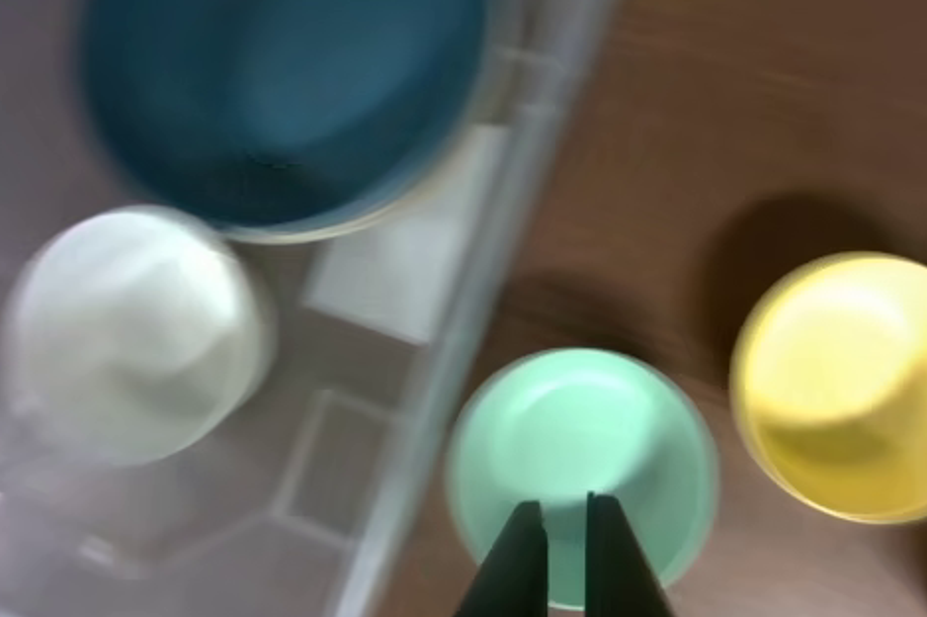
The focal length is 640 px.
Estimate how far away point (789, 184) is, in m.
0.341
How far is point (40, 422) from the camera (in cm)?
35.9
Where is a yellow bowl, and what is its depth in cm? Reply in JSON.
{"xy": [874, 370], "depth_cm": 33.3}
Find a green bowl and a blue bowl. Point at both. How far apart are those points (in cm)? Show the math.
Green bowl: at (580, 424), depth ~ 34.1 cm
Blue bowl: at (281, 58), depth ~ 33.5 cm
Gap in the image plane ~ 24.9 cm
Depth gap = 34.1 - 33.5 = 0.6 cm
Distance = sqrt(gap in the image plane**2 + depth gap**2) = sqrt(24.9**2 + 0.6**2) = 24.9 cm
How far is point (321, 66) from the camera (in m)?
0.334
